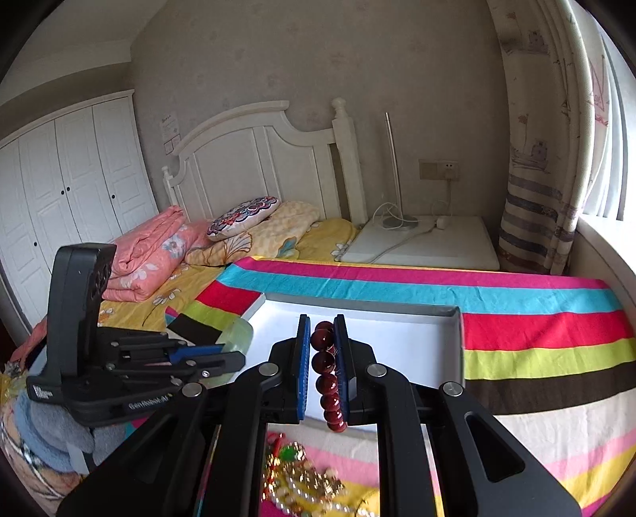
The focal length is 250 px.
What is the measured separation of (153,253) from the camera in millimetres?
946

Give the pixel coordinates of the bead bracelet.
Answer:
[326,364]

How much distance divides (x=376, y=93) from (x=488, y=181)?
1.919 ft

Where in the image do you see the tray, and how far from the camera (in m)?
(417, 342), 0.266 m

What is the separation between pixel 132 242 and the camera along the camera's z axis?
88.0cm

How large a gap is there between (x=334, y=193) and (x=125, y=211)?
1863 mm

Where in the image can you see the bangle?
[239,334]

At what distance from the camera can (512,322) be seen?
0.802ft

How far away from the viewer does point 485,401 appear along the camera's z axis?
17.3 centimetres

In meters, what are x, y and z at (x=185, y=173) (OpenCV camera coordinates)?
(-0.949, -0.633, 1.467)

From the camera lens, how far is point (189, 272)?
1.019 metres

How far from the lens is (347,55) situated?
2.508 feet

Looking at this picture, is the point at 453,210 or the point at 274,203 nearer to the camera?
the point at 453,210

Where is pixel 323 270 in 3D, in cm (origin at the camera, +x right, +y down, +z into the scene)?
(0.7, 1.5, 46.6)

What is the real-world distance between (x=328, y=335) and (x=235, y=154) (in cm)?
136.0

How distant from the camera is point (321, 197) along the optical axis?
1.140 meters

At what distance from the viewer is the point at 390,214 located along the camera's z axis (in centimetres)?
93.4

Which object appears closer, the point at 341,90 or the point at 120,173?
the point at 341,90

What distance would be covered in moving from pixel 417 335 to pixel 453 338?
46mm

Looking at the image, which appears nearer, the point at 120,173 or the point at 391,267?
the point at 391,267
